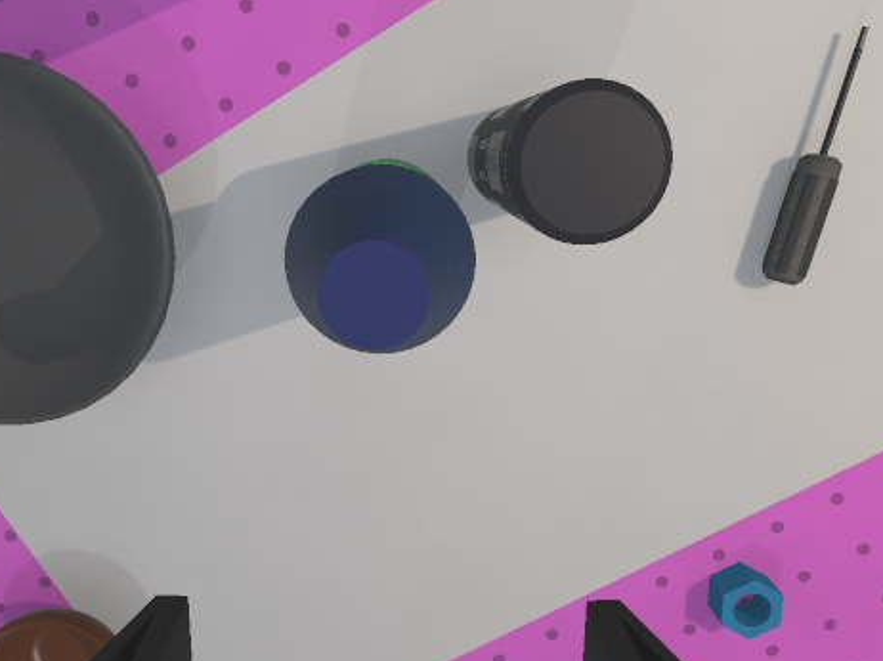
Query: Is moving up or moving down in the wrist cam view what aims the gripper at the can?
Result: Up
Query: How far apart sideways are the gripper tips and the can, and in what direction (cm)?
Result: Right by 5.9 centimeters
Query: fingertip offset to the screwdriver in gripper frame (cm)?
Result: Right by 20.3 centimeters; up by 6.4 centimeters; forward by 22.0 centimeters
Query: remaining end effector advance to the bottle (cm)?
Result: 6.6 centimeters
Query: Tell the distance of the fingers tips to the nut. [cm]
Result: 35.5 centimeters
Query: Sideways distance, fingertips to the bottle (cm)?
Result: Left by 0.2 centimeters
Query: gripper cam: up or down to line up with the bottle?
Result: Up
